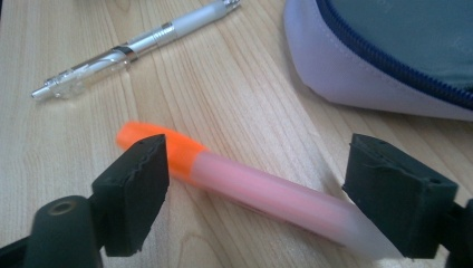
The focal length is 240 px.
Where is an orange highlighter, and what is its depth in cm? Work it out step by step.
Pixel: (298, 204)
Edge pixels: (253, 208), (267, 174)
Apparent span = √((267 - 253)² + (208 - 174)²) = 37 px
True span ≈ 1.4 cm
Distance = focal length × true span / apparent span = 240 × 1.4 / 37 = 9.1 cm
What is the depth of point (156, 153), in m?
0.081
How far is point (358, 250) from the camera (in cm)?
8.3
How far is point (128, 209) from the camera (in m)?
0.063
